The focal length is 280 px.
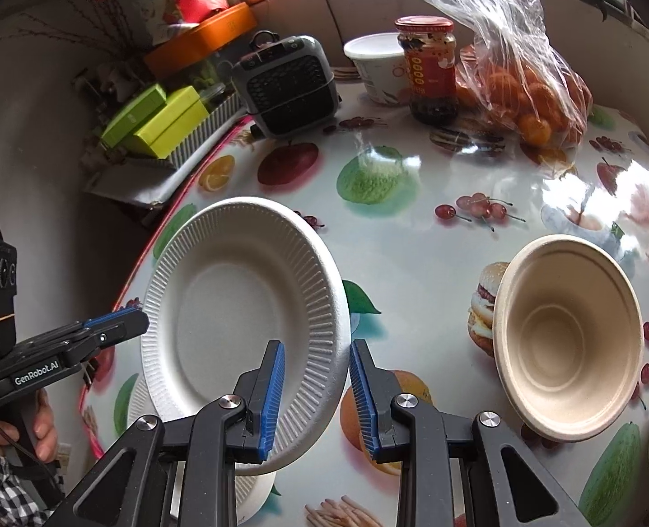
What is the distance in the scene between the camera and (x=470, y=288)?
0.19 m

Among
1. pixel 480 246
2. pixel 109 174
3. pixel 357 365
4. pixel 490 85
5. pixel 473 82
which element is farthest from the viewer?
pixel 109 174

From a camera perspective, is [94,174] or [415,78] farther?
[94,174]

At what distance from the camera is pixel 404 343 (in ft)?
0.62

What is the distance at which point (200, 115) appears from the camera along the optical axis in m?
0.48

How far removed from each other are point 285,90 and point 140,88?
2.272 feet

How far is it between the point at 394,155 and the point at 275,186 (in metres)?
0.14

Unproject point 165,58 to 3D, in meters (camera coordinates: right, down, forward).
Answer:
(-0.367, -0.493, 0.443)

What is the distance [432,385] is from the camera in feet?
0.55

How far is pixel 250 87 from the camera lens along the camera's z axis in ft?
0.91

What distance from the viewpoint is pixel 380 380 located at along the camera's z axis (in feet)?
0.29

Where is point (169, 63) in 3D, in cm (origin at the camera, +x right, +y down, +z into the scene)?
(-35.8, -48.2, 45.4)

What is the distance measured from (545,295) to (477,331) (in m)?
0.06

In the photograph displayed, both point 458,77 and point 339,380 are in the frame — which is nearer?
point 339,380

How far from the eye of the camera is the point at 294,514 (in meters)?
0.14

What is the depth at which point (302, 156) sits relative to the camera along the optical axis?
33.2 cm

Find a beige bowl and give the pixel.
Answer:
(572,335)

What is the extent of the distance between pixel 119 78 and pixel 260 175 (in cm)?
80.1
